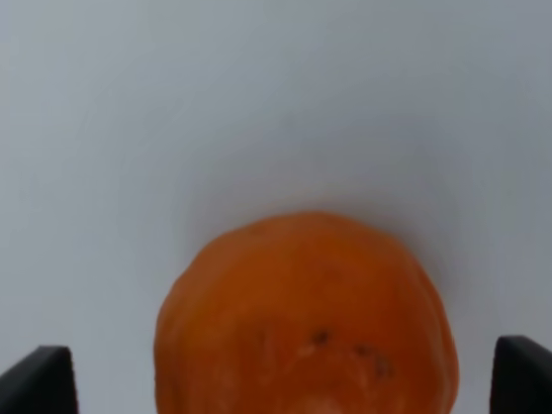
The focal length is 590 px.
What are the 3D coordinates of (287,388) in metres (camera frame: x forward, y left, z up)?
(0.120, -0.002, -0.037)

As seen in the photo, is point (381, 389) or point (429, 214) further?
point (429, 214)

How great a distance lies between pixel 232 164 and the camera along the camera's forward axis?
0.171 m

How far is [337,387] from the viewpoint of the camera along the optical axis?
12.1 cm

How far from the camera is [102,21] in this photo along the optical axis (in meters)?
0.158

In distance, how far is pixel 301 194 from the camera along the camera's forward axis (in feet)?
0.568

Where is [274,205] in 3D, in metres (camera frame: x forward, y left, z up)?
(0.174, 0.000, 0.000)

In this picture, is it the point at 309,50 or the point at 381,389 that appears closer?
the point at 381,389

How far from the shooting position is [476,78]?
16.4 centimetres

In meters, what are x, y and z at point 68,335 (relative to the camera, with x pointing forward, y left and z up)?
(0.186, 0.065, -0.040)

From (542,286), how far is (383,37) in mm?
89

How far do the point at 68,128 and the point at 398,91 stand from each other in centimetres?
9.2

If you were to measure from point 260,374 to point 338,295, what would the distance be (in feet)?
0.077

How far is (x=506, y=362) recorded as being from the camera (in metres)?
0.112

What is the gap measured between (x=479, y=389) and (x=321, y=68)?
11.4cm

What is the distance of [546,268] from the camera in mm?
181

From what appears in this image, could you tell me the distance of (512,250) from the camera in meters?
0.179

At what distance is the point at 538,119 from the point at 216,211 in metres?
0.094

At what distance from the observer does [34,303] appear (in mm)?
183

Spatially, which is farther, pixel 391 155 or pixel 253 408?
pixel 391 155

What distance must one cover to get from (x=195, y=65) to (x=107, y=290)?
2.88 inches
